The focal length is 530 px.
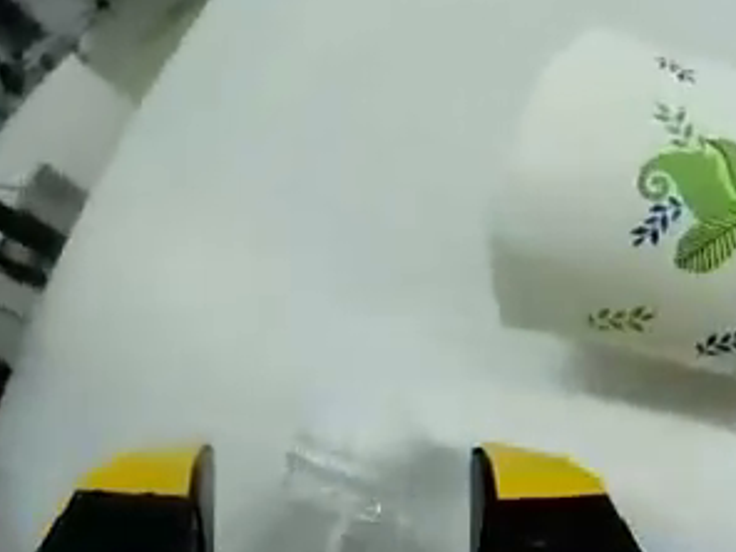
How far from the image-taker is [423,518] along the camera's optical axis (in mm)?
141

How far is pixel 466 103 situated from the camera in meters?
0.20

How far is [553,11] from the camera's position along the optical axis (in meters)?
0.20

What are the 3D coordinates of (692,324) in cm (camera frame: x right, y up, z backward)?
(5.9, -1.0, -8.2)

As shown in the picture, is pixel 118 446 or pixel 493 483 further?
pixel 118 446

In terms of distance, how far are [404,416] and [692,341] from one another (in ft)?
0.31

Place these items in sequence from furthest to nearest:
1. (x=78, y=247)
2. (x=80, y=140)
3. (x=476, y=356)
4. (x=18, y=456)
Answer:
(x=80, y=140) → (x=78, y=247) → (x=18, y=456) → (x=476, y=356)

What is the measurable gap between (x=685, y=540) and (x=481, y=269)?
0.344 feet

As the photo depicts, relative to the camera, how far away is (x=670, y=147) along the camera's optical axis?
0.08 meters

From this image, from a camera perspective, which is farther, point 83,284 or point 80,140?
point 80,140

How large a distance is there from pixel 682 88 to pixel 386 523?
0.14 m

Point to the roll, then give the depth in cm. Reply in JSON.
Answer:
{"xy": [714, 242], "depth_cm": 7.4}

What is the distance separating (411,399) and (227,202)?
17.5 centimetres

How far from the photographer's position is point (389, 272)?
0.627 ft

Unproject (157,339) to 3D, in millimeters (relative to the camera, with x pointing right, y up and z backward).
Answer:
(-113, -37, -270)

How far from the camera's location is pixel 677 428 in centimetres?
11.0

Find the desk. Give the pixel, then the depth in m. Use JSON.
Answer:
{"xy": [324, 105], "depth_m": 0.271}

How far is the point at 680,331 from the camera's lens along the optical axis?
0.09m

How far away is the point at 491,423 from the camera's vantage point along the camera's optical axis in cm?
14.3
